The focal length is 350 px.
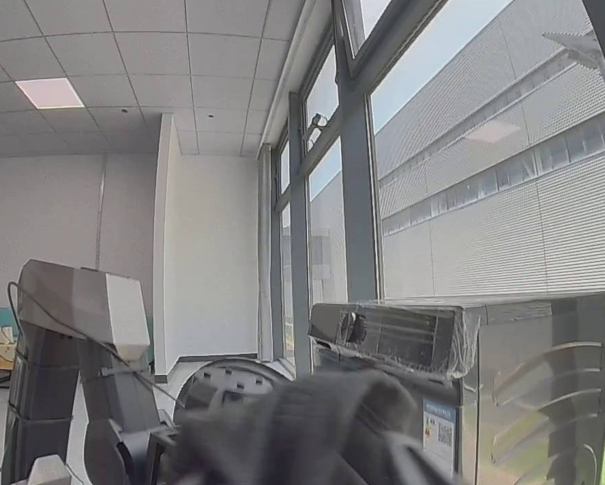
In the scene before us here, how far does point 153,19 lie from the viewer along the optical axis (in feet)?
8.527

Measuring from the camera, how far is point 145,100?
12.719 ft

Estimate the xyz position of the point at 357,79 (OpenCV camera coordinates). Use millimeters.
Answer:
(340, -1035, 2113)

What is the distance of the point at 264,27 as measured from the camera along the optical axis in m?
2.842

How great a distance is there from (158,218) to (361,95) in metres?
3.036

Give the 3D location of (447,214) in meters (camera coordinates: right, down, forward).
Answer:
(0.576, -0.113, 1.338)

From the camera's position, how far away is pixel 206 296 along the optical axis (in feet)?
16.677

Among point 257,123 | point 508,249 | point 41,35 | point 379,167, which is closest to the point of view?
point 508,249

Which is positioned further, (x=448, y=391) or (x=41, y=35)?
(x=41, y=35)

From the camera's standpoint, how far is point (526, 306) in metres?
0.458

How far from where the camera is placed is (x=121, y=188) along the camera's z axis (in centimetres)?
516.8

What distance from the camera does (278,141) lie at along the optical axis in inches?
200.52

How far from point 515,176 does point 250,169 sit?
4916 mm

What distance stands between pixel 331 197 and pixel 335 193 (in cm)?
11.9

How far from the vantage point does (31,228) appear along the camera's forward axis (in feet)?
15.366

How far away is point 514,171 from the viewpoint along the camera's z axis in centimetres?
99.0

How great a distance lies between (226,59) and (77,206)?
3422mm

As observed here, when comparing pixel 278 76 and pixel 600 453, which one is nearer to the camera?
pixel 600 453

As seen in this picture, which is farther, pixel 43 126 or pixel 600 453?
pixel 43 126

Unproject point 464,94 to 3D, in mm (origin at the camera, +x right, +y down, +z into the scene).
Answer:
(623, -581, 1236)

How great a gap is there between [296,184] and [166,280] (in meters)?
1.995

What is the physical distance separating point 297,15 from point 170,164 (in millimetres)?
2572

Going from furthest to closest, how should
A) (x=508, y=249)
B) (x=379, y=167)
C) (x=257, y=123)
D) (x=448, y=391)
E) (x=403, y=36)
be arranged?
(x=257, y=123)
(x=379, y=167)
(x=403, y=36)
(x=508, y=249)
(x=448, y=391)
